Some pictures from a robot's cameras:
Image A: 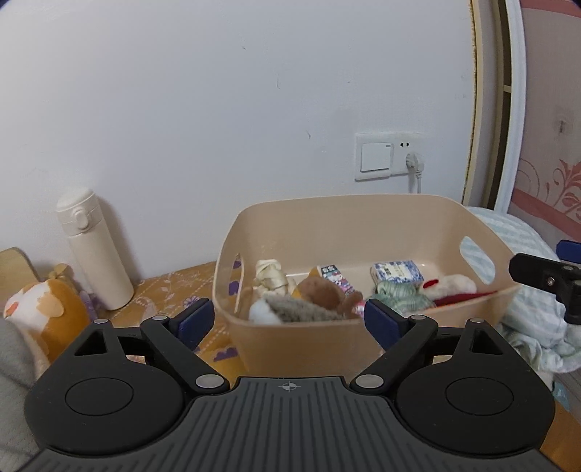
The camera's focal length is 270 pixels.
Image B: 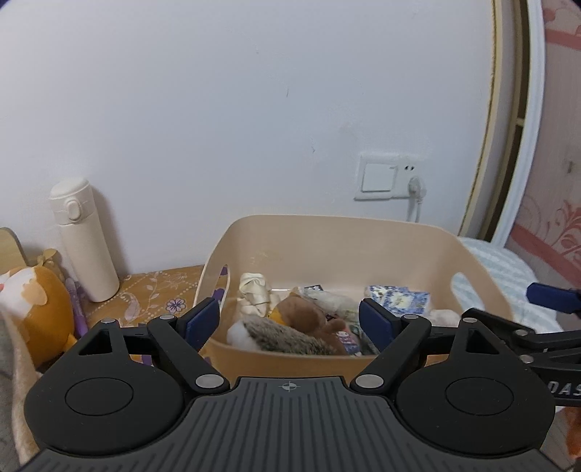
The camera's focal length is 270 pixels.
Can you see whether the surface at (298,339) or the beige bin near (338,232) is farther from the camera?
The beige bin near (338,232)

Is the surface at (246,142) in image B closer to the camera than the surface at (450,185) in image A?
Yes

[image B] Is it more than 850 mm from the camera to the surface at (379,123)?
No

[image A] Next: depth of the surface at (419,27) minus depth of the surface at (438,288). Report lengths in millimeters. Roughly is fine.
Approximately 87 mm

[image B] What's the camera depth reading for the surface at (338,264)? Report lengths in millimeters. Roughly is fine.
Approximately 365 mm

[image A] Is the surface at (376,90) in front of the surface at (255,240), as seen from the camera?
No

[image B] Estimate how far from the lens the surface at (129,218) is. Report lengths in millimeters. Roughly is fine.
Approximately 352 mm

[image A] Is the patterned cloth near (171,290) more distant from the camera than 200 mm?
Yes

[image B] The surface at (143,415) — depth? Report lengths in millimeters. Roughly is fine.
Approximately 44 mm

